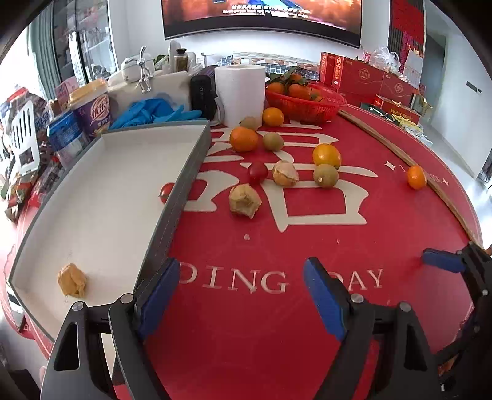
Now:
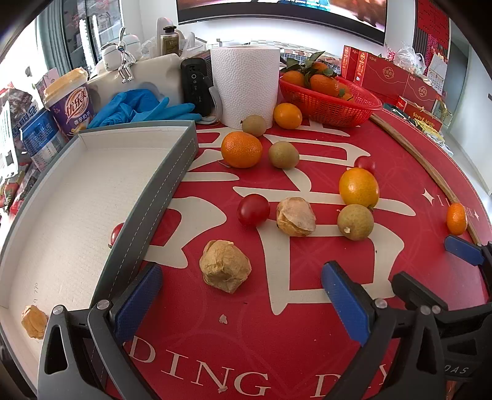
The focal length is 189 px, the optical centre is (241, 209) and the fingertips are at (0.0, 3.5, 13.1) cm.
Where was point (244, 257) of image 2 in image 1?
[257, 194]
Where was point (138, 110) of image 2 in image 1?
[156, 115]
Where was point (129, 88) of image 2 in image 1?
[146, 97]
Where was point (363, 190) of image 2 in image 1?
[329, 157]
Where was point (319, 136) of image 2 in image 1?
[297, 130]
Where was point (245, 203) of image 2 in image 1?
[252, 168]
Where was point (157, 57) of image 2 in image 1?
[172, 73]
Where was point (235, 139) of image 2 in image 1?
[240, 131]
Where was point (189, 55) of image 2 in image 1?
[194, 72]
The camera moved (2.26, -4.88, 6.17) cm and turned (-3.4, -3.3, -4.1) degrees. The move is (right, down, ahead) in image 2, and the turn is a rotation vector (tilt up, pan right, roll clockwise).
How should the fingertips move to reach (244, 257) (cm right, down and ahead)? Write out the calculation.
Same point in image 1: (257, 194)
Lens distortion: small
Corrected for the turn = (257, 194) rotated by (3.4, 3.3, 4.1) degrees = (270, 184)
Shift in y = 184 − 257 = -73 px
Pixels from centre = 184 − 209 = -25 px
Depth = (focal length × move down − pixels from centre × move ahead) ÷ shift = (189 × (-4.88) − (-25) × 6.17) ÷ (-73) = (-922.32 − (-154.25)) ÷ (-73) = -768.07 ÷ (-73) = 10.5 cm
Right of the camera = (x − centre x) × depth ÷ focal length = (244 − 241) × 10.5 ÷ 189 = 0.2 cm
Down from the camera = (y − centre y) × depth ÷ focal length = (257 − 209) × 10.5 ÷ 189 = 2.7 cm
Offset = (right, down, depth) − fingertips = (0.2, 2.7, 10.5) − (0.0, 3.5, 13.1) = (0.2, -0.8, -2.6) cm
Between the fingers? maybe
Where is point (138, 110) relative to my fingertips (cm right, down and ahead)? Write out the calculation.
Same point in image 1: (156, 115)
Lens distortion: too large to triangulate
Depth by eye ≈ 19.8 cm
Right of the camera ≈ -13.6 cm
Down from the camera ≈ -13.1 cm
Offset = (right, down, depth) − fingertips = (-13.6, -13.1, 19.8) − (0.0, 3.5, 13.1) = (-13.6, -16.6, 6.7) cm
Between the fingers? no
